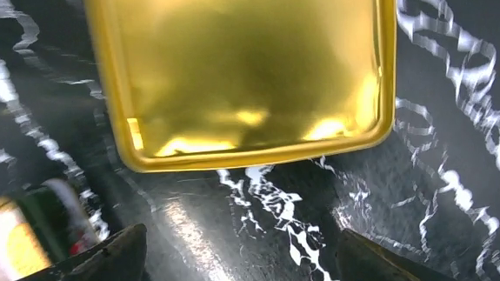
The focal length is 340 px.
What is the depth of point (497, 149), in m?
0.21
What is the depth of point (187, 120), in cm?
23.0
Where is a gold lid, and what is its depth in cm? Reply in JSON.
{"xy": [238, 66], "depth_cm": 21.9}
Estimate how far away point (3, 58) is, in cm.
23.9
